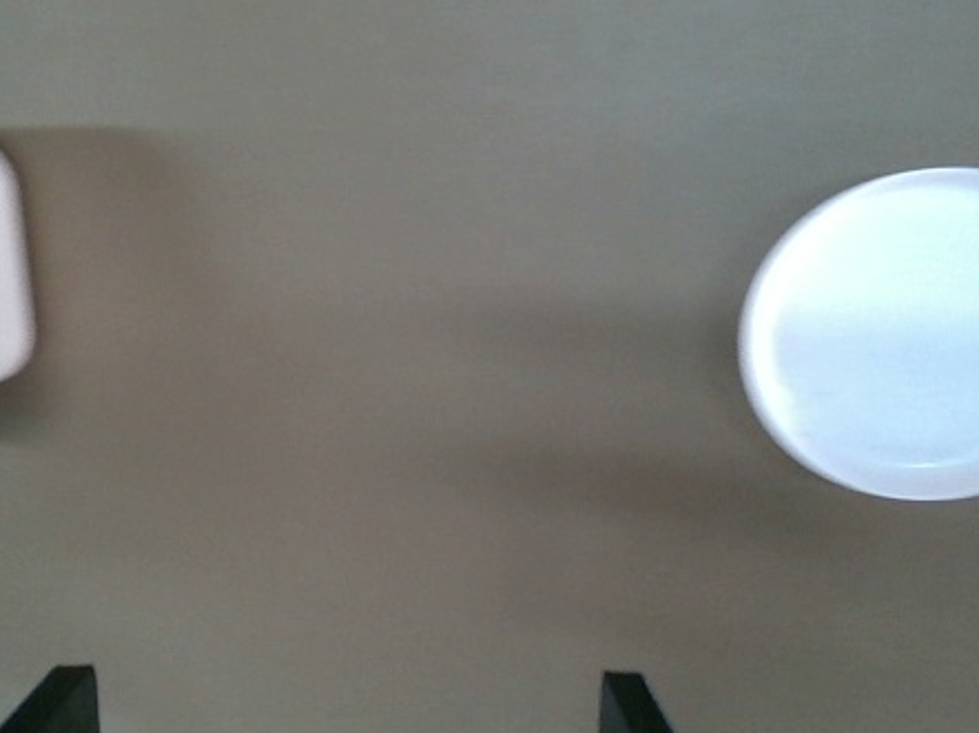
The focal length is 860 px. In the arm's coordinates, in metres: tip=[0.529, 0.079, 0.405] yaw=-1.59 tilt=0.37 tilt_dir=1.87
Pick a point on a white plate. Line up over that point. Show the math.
White plate: at (926, 342)
Where the gripper would land: (615, 333)
Error right in the image ≈ 0.172 m
Error up in the image ≈ 0.005 m
Image right, in the arm's axes = (cos(yaw), sin(yaw)) = (cos(-1.59), sin(-1.59)) = (-0.019, -1.000)
Image up, in the arm's axes = (-sin(yaw), cos(yaw)) = (1.000, -0.019)
Move = error right × image right + error up × image up = 0.172 × (-0.019, -1.000) + 0.005 × (1.000, -0.019) = (0.002, -0.172) m
Target = tip + move = (0.529, 0.079) + (0.002, -0.172) = (0.531, -0.093) m
Length of the move = √(0.002² + (-0.172)²) = 0.172 m
Lined up to begin with (within 0.02 m)? 0.172 ≥ 0.02, so no
